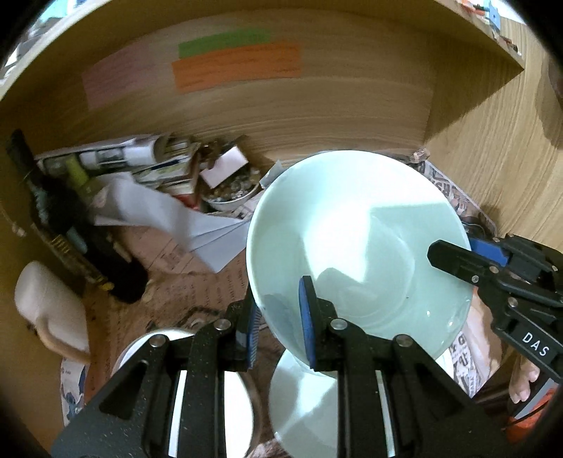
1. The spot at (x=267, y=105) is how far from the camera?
I'd say 32.2 cm.
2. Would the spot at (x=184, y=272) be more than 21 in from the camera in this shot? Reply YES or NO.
NO
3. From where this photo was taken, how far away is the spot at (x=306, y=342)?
7.8 cm or so.
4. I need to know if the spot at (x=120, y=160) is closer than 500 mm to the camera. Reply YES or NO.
YES
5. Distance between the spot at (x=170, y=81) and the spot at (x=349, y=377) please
Straight line: 39.1 cm.
